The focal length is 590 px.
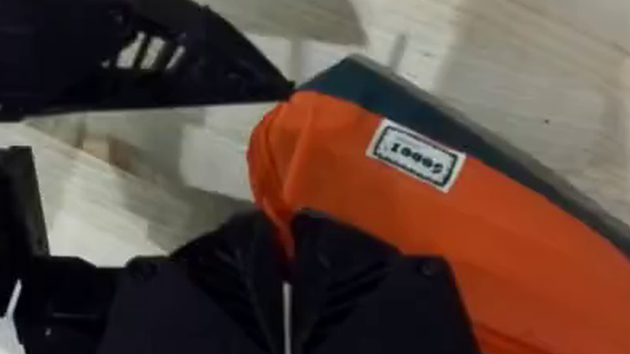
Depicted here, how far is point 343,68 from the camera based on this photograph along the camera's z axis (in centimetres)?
27.0

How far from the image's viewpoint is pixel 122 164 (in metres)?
0.334

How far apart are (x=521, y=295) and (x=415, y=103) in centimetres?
9.6

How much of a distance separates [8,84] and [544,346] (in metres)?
0.189

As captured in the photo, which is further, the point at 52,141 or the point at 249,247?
the point at 52,141

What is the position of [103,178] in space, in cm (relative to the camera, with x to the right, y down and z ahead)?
(-12.5, 0.1, 34.1)

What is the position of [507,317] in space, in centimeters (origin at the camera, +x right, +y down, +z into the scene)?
(6.8, 5.0, 21.2)

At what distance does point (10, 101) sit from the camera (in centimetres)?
16.3

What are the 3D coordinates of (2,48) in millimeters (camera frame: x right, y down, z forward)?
(-84, -34, 153)

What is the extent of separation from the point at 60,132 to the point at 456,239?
0.237 meters

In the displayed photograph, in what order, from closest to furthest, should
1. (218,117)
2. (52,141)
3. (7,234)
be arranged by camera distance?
(7,234) < (218,117) < (52,141)

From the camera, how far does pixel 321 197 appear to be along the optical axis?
231 mm

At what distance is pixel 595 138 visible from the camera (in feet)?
0.875

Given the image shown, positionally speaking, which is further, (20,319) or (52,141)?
(52,141)

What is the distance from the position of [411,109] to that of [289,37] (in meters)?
0.071

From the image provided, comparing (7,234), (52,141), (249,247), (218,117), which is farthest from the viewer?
(52,141)

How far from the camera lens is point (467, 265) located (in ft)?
0.734

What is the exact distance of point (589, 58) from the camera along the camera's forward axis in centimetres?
25.6

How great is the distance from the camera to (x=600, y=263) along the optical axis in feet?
0.758

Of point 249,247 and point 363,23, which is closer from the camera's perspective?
point 249,247

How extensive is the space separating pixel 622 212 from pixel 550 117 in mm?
55

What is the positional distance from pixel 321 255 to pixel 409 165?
9.6 cm

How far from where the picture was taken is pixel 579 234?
23.8cm
